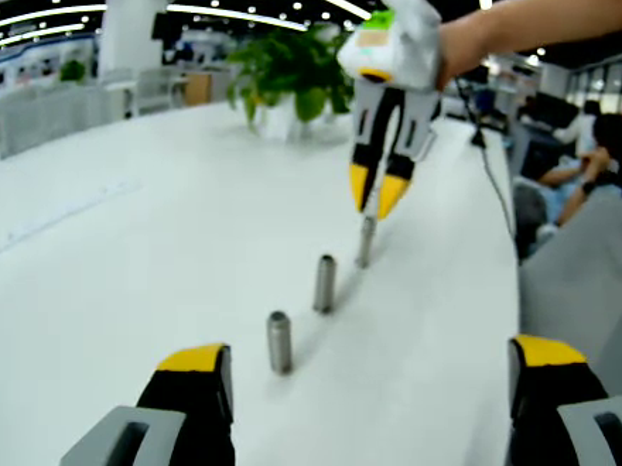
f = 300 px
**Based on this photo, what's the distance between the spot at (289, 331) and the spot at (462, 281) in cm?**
22 centimeters

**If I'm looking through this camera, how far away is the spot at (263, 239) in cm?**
36 centimeters

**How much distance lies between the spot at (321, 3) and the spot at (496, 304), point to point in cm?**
637 centimeters

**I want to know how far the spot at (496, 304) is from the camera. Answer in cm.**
27 centimeters

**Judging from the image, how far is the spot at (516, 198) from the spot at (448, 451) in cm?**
114 centimeters

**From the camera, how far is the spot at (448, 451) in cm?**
15 centimeters

